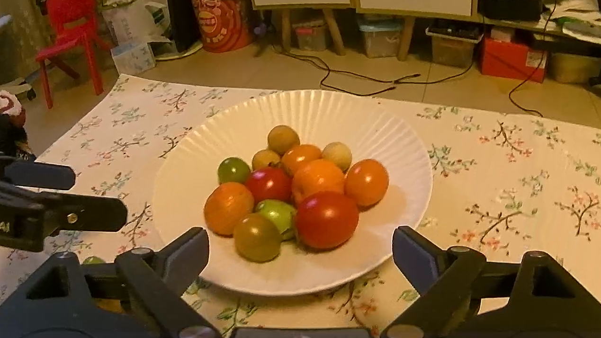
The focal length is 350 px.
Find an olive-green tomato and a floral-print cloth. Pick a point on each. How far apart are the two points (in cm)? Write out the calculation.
Olive-green tomato: at (233, 171), depth ≈ 27.1 cm
Floral-print cloth: at (596, 199), depth ≈ 22.0 cm
Offset in the image plane ≈ 30.7 cm
Depth offset = 27.1 - 22.0 = 5.1 cm
Distance = √(offset in the image plane² + depth offset²) = √(30.7² + 5.1²) = 31.1 cm
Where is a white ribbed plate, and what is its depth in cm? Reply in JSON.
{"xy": [322, 117], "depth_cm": 32.0}
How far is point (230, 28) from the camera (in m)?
1.371
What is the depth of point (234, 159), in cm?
27.7
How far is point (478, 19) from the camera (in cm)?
92.0
